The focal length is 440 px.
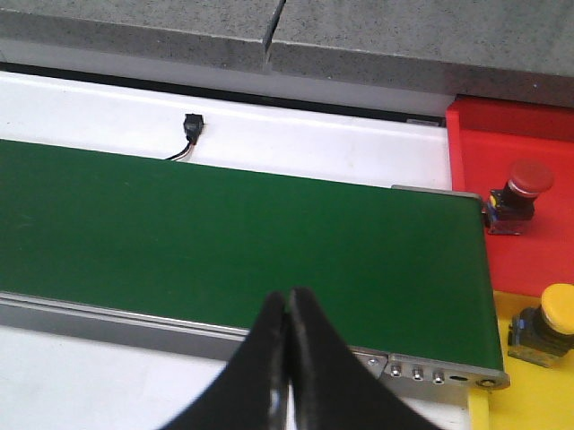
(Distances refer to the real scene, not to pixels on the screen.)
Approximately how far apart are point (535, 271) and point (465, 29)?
27.1 centimetres

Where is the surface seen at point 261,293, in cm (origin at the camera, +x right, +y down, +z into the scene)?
(-2.1, 6.4, 31.9)

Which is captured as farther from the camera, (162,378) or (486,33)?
(486,33)

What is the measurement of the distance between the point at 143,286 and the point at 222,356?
83 millimetres

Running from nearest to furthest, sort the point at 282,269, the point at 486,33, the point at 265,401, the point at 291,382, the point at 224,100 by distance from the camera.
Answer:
the point at 265,401, the point at 291,382, the point at 282,269, the point at 486,33, the point at 224,100

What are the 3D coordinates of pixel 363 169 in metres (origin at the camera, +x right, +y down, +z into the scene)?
(0.081, -0.040, 0.486)

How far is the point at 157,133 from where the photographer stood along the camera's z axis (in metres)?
0.515

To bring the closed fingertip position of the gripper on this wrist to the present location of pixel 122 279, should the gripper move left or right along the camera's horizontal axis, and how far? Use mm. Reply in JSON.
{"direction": "left", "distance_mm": 124}

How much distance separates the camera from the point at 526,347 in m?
0.338

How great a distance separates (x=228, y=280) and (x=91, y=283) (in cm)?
9.9

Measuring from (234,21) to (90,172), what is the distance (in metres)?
0.236

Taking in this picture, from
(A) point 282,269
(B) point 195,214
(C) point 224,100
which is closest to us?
(A) point 282,269

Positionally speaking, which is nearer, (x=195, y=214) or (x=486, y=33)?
(x=195, y=214)

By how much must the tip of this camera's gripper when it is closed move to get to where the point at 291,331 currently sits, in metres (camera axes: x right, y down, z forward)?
(0.000, -0.006, -0.026)

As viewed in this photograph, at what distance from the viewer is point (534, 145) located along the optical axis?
1.653 ft

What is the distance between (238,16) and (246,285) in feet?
1.078

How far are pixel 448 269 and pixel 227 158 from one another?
0.268 meters

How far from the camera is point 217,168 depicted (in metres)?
0.388

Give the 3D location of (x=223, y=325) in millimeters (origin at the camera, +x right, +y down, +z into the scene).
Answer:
(-46, 83, 305)

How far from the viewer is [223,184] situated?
37.9 cm

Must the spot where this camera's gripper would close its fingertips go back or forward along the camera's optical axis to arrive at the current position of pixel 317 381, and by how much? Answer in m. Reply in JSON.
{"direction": "back", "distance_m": 0.044}

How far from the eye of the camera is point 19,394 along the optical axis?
0.336 metres

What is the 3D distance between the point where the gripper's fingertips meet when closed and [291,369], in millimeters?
25

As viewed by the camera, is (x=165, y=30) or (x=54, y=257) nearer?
(x=54, y=257)

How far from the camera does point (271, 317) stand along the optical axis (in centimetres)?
9.6

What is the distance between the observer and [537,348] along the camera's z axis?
0.333 metres

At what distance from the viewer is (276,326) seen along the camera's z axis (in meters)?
0.092
